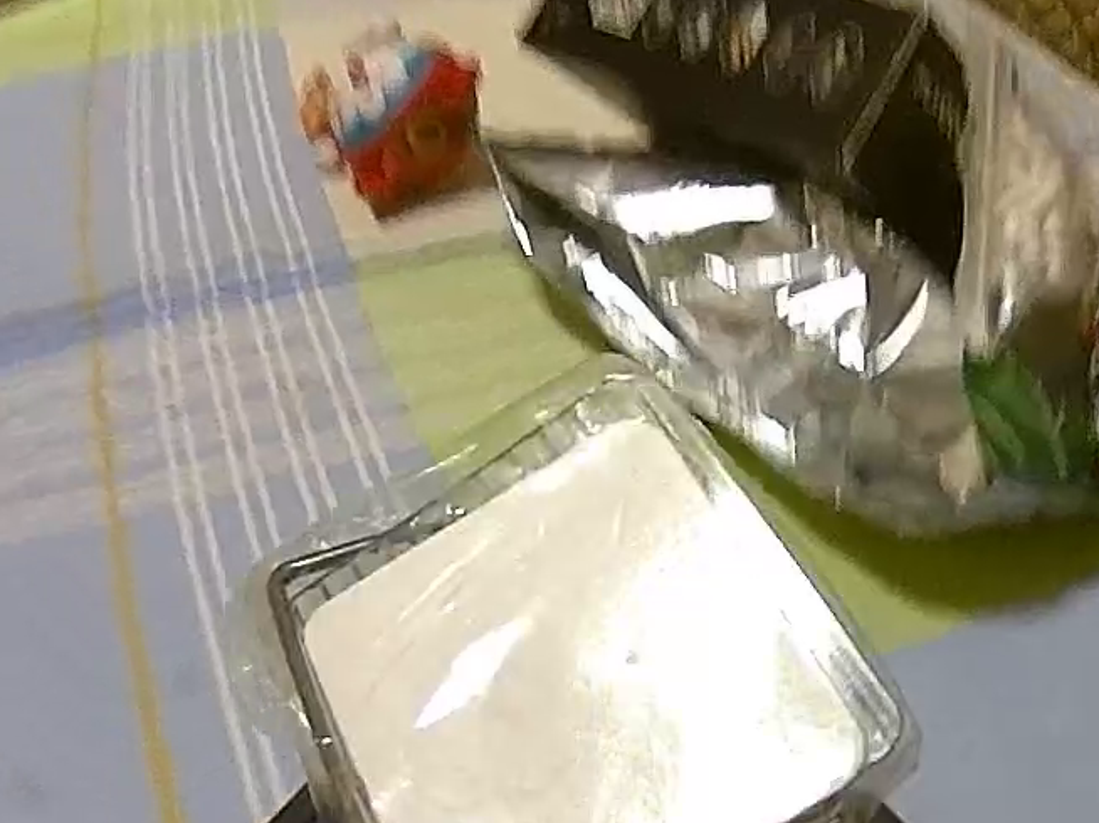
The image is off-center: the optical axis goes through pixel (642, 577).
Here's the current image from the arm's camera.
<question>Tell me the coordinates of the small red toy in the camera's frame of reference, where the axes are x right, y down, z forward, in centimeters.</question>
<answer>(-5.7, -11.3, 34.9)</answer>
